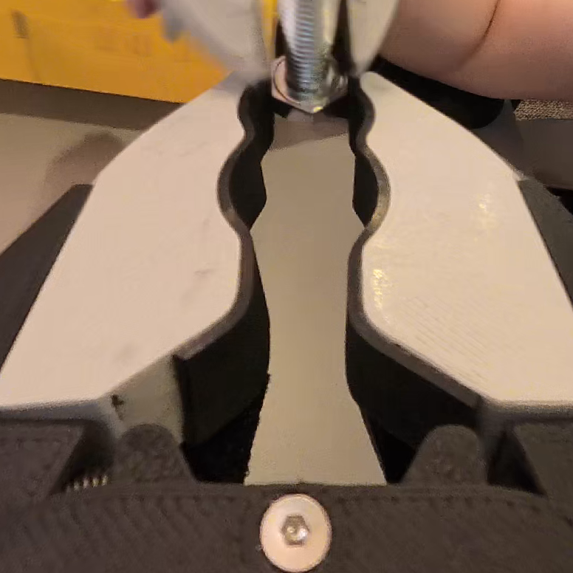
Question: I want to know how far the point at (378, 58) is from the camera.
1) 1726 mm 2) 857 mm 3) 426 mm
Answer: 3

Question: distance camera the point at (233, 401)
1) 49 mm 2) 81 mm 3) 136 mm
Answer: 2

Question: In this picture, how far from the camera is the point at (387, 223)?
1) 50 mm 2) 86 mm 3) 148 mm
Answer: 2

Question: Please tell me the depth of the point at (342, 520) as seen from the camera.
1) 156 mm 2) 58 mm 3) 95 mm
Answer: 2

